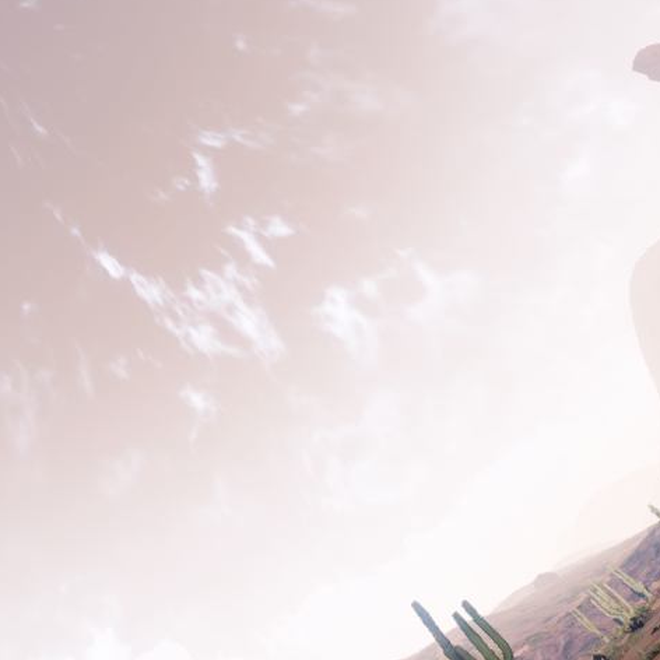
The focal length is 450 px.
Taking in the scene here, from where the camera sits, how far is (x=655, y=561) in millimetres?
59189

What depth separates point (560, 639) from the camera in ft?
176

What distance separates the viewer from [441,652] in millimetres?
69759

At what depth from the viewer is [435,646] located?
7396 centimetres

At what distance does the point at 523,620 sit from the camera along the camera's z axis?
225ft

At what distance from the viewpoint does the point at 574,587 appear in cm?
7225

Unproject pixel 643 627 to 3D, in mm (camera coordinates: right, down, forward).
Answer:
(13065, 12741, 19124)

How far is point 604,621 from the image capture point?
176ft

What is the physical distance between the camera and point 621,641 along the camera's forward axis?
80.7 feet

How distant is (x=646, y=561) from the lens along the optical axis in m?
60.0

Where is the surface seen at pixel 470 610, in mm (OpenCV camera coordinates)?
(3316, 6879, 10577)

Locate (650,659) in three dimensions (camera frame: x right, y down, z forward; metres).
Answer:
(7.31, 7.71, 10.40)
